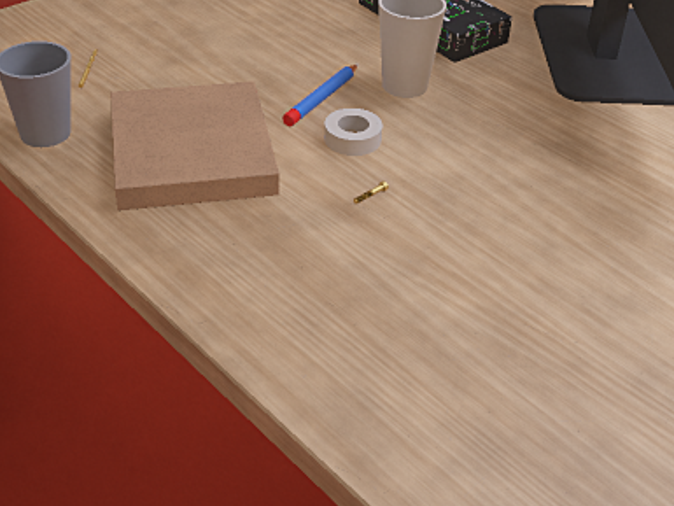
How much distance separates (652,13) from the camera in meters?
1.00

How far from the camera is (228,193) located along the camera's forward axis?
90.0cm

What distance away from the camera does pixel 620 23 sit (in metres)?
1.08

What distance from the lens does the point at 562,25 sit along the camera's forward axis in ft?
3.85

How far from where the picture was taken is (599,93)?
3.461ft

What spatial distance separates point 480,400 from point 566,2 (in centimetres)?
69.2

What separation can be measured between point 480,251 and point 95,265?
0.34 metres

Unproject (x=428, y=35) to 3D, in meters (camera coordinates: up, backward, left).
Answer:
(0.224, -0.998, -0.094)

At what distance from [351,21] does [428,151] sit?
0.924 feet

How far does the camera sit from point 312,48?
1127 millimetres

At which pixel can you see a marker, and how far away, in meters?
[319,95], 1.025 meters

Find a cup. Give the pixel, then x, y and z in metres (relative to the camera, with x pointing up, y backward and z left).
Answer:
(37, 93), at (0.149, -0.909, 0.279)

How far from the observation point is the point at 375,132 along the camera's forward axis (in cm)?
96.6

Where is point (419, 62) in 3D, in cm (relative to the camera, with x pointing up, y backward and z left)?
(20.1, -101.9, -8.7)

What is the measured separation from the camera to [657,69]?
3.610 ft
